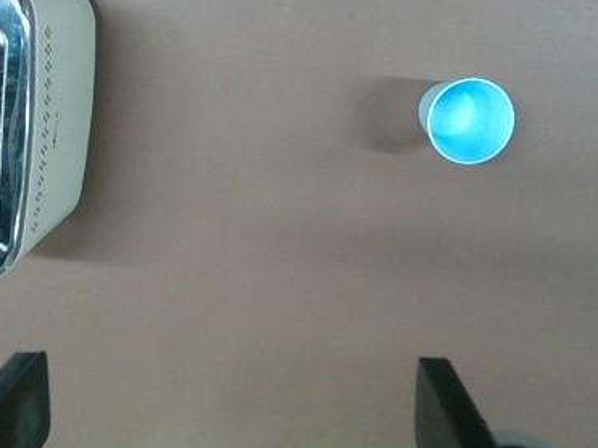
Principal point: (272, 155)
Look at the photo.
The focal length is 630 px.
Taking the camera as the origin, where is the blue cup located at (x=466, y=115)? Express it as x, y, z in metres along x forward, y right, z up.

(0.613, 0.190, 0.039)

